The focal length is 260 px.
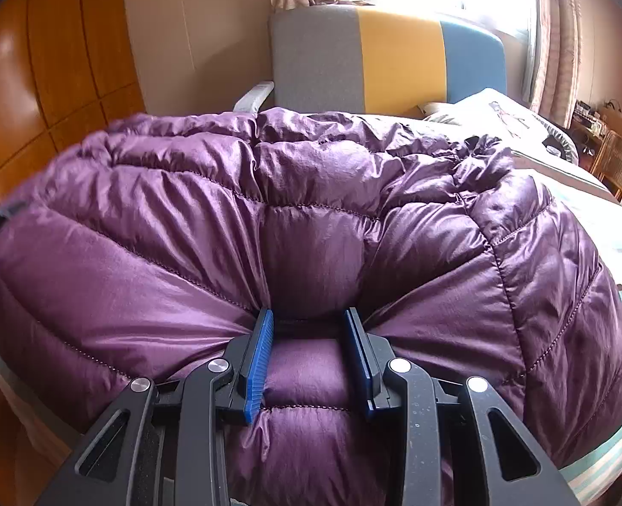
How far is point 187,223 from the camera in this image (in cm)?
12.2

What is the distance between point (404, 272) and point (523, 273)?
6.4 cm

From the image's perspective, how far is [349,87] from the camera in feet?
2.98

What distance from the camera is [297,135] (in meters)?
0.16

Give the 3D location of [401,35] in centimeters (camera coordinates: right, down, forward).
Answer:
(37.4, -88.9, 75.6)

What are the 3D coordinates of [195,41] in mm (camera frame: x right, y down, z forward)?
(-606, -1118, 955)

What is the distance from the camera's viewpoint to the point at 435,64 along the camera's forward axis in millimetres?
809

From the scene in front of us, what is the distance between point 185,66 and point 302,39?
0.72 m

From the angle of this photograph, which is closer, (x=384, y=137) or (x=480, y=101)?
(x=384, y=137)

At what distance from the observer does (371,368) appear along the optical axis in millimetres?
81

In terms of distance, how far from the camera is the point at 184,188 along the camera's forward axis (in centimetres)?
12.8

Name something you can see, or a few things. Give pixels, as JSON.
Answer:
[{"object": "striped bed", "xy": [607, 232]}, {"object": "wooden wardrobe", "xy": [43, 74]}]

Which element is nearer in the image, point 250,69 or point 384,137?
point 384,137

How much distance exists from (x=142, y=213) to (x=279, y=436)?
0.398ft

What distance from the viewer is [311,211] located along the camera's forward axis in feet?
0.44

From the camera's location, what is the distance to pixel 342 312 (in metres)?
0.13

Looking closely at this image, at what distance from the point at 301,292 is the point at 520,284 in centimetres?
11.1

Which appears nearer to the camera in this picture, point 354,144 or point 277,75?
point 354,144
